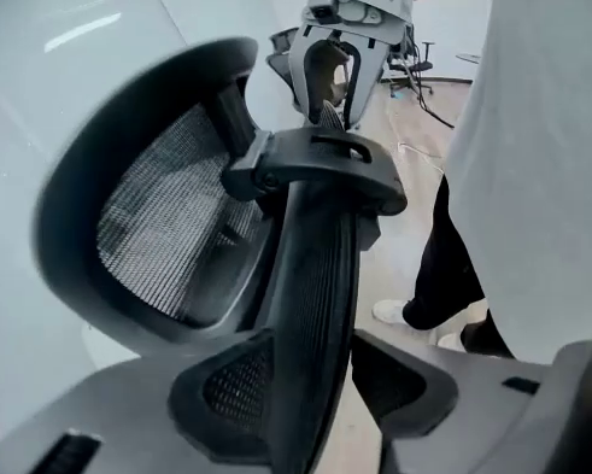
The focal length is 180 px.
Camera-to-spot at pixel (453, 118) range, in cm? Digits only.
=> 138.1
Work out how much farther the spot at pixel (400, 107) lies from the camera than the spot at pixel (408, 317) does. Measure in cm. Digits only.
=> 103.6
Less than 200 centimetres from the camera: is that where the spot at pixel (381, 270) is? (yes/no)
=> yes
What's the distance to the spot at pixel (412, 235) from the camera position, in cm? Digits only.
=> 92.4
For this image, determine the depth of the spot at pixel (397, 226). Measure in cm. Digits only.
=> 99.0
